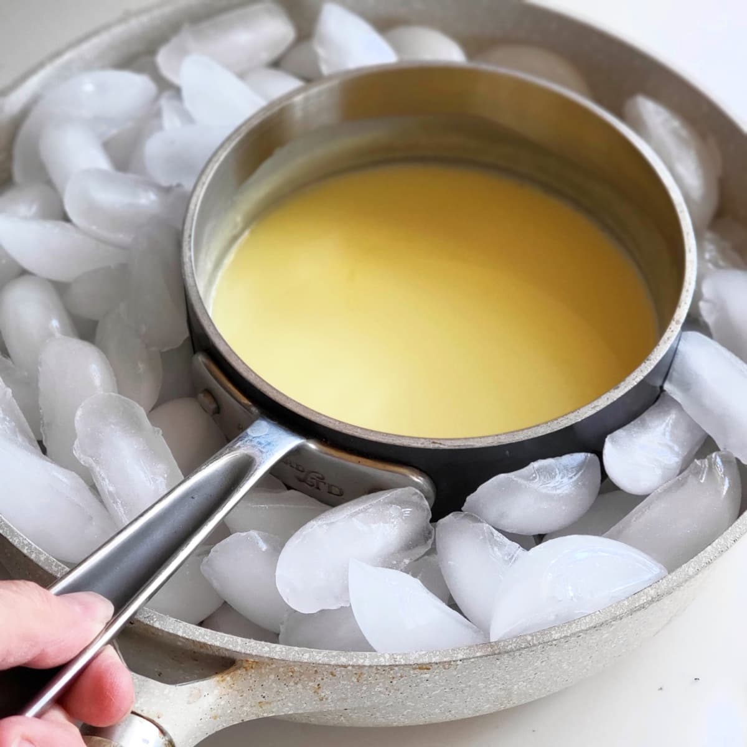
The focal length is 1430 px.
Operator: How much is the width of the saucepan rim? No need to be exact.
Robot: 17 cm
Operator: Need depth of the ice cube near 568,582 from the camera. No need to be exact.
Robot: 41 cm
